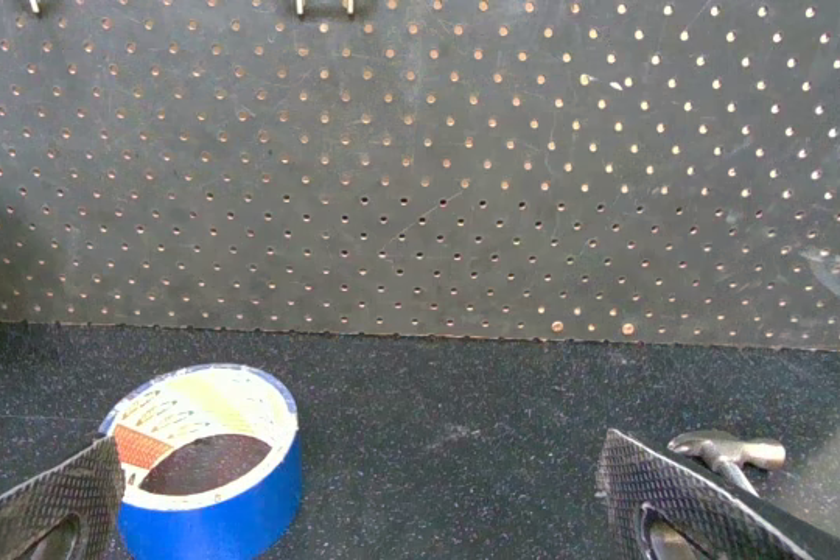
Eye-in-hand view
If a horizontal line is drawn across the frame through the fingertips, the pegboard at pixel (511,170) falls above it.
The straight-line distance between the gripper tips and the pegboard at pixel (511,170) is 264 mm.
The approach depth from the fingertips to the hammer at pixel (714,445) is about 137 mm.
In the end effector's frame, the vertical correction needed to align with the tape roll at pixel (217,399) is 115 mm down.
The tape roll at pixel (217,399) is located 201 mm from the end effector's fingertips.
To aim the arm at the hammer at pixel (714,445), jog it 195 mm right and 139 mm down.
